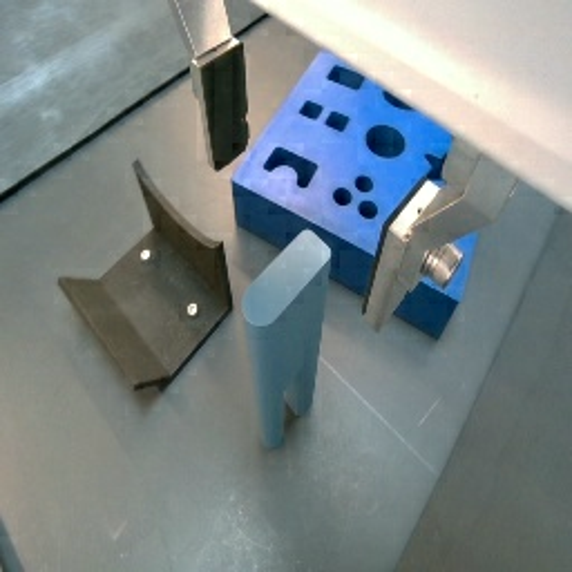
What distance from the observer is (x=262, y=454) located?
28.3 centimetres

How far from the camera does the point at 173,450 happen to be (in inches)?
11.24

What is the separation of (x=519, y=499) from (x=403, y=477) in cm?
7.8

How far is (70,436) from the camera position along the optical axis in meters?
0.291

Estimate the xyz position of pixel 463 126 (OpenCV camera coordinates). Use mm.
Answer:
(41, -27, 77)

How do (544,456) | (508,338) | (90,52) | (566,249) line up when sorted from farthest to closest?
(90,52)
(566,249)
(508,338)
(544,456)

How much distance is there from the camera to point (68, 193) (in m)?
0.419

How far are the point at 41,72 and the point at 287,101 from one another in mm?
309

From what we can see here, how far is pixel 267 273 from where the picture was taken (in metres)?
0.175

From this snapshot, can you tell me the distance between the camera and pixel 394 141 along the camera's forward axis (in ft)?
1.286

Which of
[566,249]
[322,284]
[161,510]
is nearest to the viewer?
[322,284]

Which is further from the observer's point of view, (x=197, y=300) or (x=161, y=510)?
(x=197, y=300)

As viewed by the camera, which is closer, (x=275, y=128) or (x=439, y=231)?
(x=439, y=231)

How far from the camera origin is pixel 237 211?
1.234ft

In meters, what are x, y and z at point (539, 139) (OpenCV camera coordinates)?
(0.051, -0.022, 0.068)

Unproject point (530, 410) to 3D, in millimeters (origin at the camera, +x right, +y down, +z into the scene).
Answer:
(186, 69, 256)

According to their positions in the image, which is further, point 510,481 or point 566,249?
point 566,249

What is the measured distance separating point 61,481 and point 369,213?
32.1 cm

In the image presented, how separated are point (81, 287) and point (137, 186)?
134 millimetres

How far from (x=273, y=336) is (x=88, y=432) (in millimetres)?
213

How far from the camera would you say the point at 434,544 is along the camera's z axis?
0.770 feet

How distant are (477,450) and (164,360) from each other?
26.2cm

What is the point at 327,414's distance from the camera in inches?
11.69
